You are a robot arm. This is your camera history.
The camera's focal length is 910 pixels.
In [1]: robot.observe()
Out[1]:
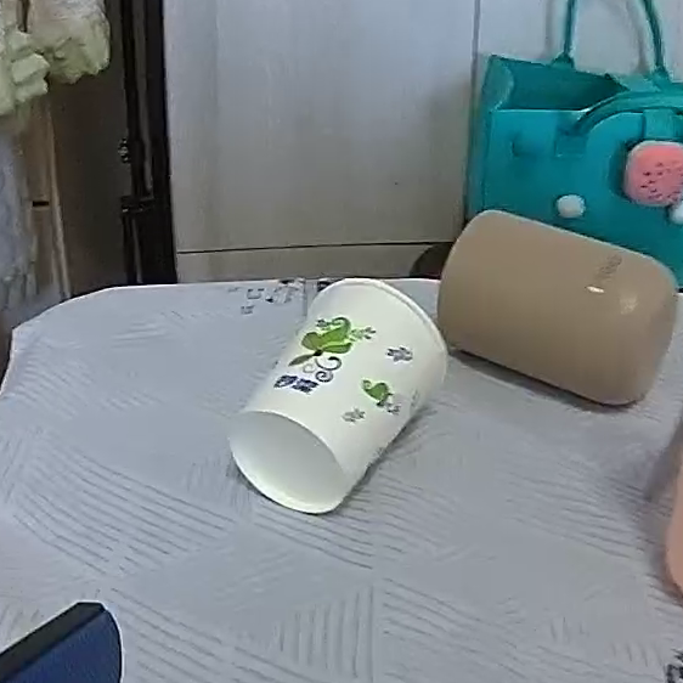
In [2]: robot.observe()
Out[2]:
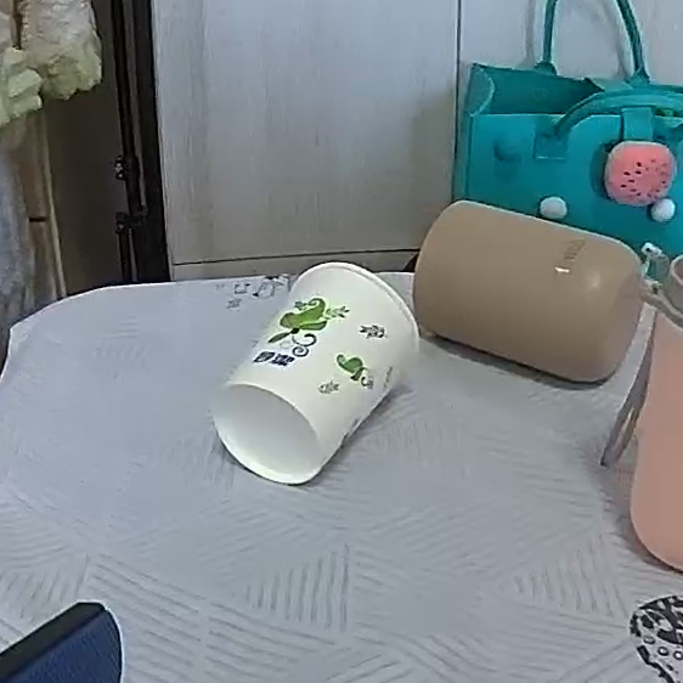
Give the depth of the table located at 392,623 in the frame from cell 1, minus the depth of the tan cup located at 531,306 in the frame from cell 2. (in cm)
-12.9 cm
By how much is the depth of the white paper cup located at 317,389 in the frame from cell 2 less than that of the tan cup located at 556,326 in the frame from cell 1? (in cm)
5.8 cm
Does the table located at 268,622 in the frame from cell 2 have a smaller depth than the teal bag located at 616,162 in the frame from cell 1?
yes
